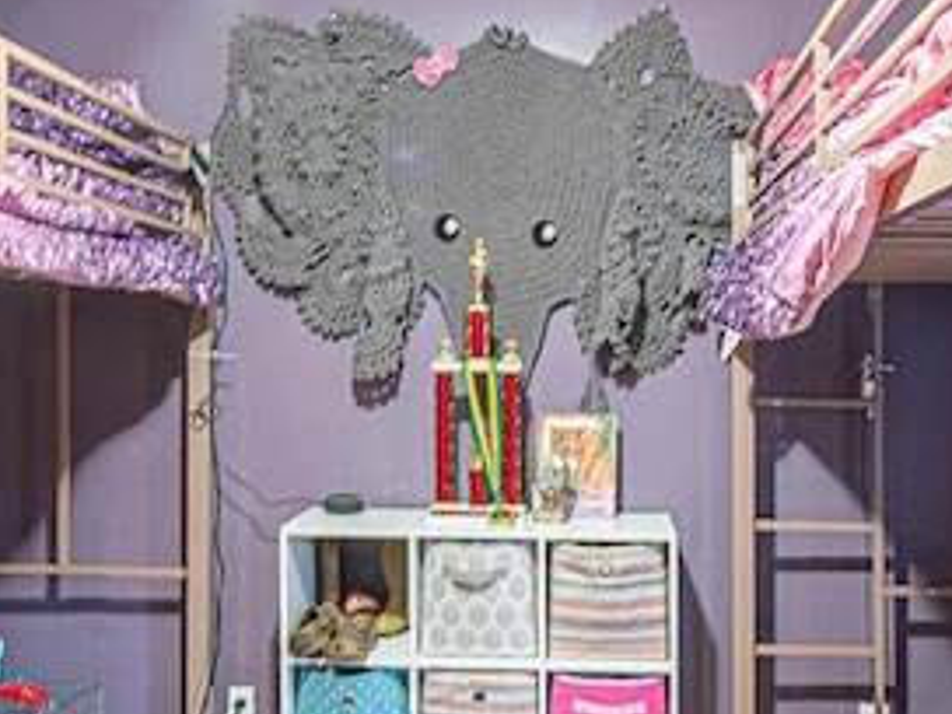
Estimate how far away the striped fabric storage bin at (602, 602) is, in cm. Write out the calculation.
Opposite edges: (547, 599), (672, 599)
Actual span ≈ 29.6 cm
Span in the image = 672 − 547 = 125 px
Focal length ≈ 1340 px
Distance from the camera = focal length × actual span ÷ span in the image = 1340 × 29.6 ÷ 125 = 317.3 cm
